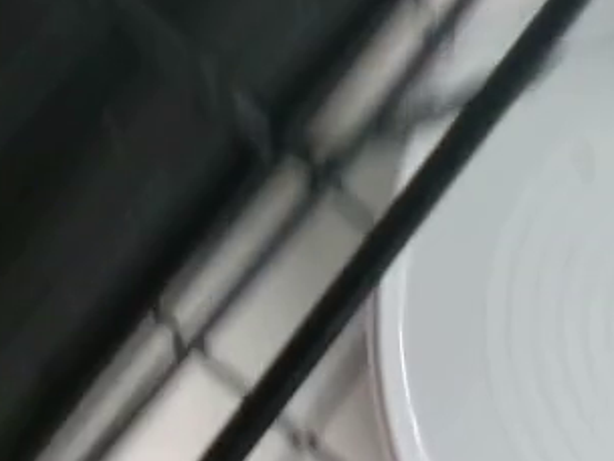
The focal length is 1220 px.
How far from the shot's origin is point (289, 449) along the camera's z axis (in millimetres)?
307

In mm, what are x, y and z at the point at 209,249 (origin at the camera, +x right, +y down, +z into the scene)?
(-23, 5, 298)

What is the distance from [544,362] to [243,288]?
0.281 feet

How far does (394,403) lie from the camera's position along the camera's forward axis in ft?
0.994

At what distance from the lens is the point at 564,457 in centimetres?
32.5

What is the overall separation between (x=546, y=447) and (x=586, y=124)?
8.9cm

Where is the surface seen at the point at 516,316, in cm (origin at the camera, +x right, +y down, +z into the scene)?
(5.6, 2.3, 32.6)

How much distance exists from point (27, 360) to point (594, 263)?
15.3 centimetres

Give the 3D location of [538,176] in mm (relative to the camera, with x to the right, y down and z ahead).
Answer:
(63, -15, 331)

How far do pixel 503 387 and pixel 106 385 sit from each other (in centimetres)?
10.3

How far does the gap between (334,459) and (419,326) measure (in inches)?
1.55

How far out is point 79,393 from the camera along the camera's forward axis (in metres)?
0.284

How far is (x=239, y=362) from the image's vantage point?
30.0 centimetres

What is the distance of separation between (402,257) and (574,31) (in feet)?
0.282

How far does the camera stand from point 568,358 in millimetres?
330

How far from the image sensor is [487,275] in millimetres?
323

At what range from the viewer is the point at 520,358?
1.065 ft

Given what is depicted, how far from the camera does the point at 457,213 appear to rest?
0.321 m
